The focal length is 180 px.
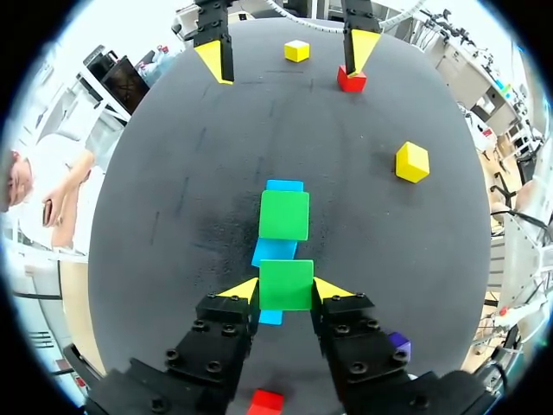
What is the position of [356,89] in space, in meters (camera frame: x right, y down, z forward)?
(0.102, -0.174, 0.203)

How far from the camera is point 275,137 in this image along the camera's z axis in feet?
0.631

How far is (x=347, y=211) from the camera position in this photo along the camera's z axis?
0.170m

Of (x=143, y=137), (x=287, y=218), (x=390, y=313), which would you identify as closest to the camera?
(x=287, y=218)

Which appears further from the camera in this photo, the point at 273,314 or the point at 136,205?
the point at 136,205

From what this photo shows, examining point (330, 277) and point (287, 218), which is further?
point (330, 277)

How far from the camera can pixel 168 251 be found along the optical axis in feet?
0.549

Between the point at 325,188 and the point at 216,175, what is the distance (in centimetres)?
11.5

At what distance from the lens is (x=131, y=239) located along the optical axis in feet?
0.564

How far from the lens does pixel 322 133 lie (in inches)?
7.53

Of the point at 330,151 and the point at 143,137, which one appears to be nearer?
the point at 330,151

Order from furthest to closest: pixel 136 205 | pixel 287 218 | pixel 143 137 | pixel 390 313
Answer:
pixel 143 137, pixel 136 205, pixel 390 313, pixel 287 218

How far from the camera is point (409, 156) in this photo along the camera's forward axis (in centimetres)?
14.9

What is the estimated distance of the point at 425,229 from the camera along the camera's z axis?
0.161 meters

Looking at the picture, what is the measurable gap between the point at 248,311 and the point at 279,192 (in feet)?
0.238

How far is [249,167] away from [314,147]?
0.074m

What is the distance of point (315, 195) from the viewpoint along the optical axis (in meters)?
0.175

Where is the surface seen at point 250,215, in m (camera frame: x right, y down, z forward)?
(-0.033, 0.004, 0.173)

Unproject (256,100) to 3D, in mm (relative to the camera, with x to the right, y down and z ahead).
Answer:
(-38, -147, 209)

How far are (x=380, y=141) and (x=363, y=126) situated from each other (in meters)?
0.028

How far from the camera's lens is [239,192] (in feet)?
0.587

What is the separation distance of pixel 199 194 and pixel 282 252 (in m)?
0.112

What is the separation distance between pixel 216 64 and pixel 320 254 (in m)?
0.178
